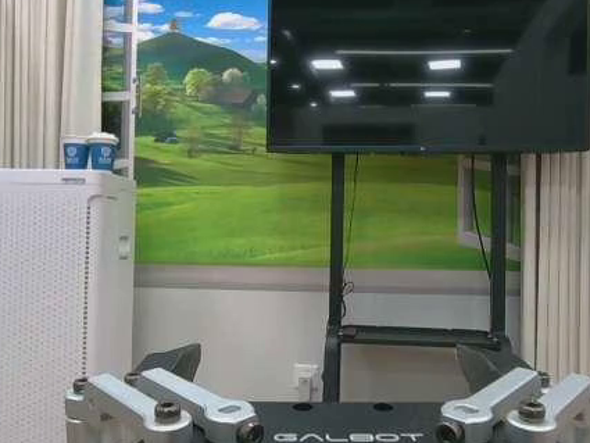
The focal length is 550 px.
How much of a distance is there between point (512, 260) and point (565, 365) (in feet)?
1.246

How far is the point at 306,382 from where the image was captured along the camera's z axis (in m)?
1.876

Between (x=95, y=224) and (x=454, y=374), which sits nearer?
(x=95, y=224)

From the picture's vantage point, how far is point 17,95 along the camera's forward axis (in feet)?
6.275

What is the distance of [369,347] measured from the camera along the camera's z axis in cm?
188.1

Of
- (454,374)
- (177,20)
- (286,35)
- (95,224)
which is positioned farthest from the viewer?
(177,20)

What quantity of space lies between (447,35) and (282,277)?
0.954 meters

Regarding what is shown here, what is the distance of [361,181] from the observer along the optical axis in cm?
190.2

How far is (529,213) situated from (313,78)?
805mm

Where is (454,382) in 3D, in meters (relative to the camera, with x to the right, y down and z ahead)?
(0.548, 0.553, 1.844)

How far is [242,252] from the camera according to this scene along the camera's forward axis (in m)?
1.945

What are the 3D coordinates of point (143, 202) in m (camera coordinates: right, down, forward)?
(-0.551, -0.070, 1.992)

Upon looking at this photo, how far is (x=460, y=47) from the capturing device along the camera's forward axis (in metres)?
1.626

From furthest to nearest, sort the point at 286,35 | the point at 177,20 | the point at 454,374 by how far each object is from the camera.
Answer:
1. the point at 177,20
2. the point at 454,374
3. the point at 286,35

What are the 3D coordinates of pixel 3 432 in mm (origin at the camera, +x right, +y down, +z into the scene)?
(-820, 595, 1521)

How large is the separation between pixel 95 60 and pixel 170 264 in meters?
0.774

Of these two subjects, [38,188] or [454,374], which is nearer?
[38,188]

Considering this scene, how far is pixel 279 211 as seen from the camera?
1934mm

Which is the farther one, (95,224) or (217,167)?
(217,167)

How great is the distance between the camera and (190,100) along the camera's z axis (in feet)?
6.511

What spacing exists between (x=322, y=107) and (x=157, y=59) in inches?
28.15

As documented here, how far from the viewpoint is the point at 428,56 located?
1.639m

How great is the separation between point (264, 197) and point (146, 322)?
62.7 centimetres
